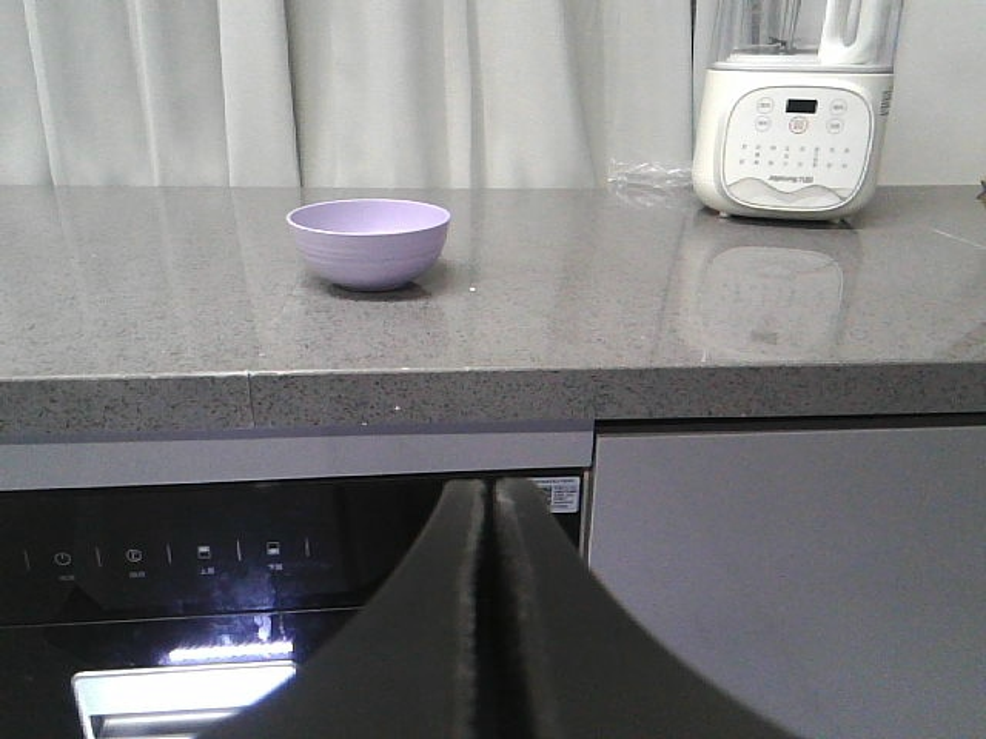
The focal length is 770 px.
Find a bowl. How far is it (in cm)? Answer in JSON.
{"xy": [364, 242], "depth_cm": 58.1}
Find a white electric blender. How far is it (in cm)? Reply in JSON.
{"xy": [798, 77], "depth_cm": 81.9}
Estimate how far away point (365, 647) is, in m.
0.07
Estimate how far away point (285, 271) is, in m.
0.69
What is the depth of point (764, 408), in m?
0.52
